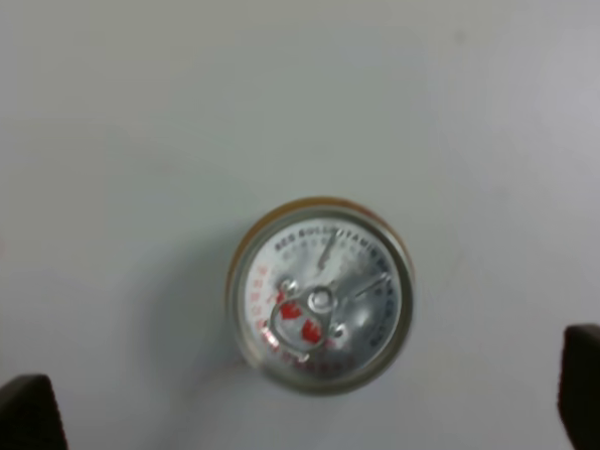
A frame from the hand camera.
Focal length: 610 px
Q: For this image, determine the depth of the spot at (536, 288).
A: Somewhere near 275 mm.
Q: From the camera, how far is the spot at (528, 237)?
A: Around 275 mm.
Q: Estimate the distance from the camera to the spot at (153, 416).
A: Depth: 275 mm.
Q: i need the depth for the spot at (58, 343)
A: That's 276 mm.
Q: Measure how far the spot at (536, 288) and the spot at (153, 416) are from each other.
A: 179 mm
Q: What depth does the camera see the spot at (98, 235) at?
A: Estimated at 276 mm.
Q: Work out how far the spot at (287, 88) is from the camera's viewpoint.
A: Roughly 276 mm from the viewpoint.
